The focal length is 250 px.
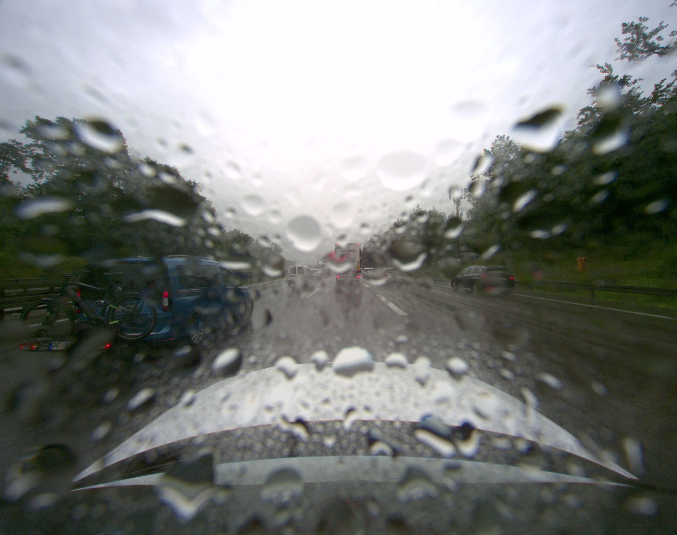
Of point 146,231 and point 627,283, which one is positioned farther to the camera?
point 146,231

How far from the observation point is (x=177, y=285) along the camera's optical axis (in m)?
3.98

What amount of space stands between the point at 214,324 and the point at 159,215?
2507 inches

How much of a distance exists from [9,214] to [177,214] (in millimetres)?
23258

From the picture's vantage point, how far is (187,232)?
72.1 metres

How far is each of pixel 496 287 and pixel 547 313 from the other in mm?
4155

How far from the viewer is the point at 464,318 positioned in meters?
7.44

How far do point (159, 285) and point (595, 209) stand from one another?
33.6 m

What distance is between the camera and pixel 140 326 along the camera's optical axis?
3.59m

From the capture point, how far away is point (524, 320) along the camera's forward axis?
6.96m

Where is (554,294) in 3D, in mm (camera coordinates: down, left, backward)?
(1560, -11625, -13938)

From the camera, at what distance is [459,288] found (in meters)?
15.5

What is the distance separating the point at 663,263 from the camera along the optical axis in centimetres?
1265

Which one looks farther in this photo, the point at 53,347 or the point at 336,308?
the point at 336,308

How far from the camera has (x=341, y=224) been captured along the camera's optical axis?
2514 centimetres

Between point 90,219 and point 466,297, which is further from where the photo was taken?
point 90,219

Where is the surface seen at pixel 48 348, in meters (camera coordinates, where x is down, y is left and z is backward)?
(1.06, 3.82, -3.29)

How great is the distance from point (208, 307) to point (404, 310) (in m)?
6.09

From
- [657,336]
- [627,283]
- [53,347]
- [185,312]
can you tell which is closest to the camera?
[53,347]

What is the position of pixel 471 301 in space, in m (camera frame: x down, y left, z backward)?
(1.53, -5.67, -11.24)

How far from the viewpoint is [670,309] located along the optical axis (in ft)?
29.2

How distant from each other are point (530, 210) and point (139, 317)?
28.6 meters

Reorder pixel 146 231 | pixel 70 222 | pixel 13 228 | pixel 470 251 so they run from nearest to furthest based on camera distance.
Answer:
pixel 13 228, pixel 70 222, pixel 146 231, pixel 470 251
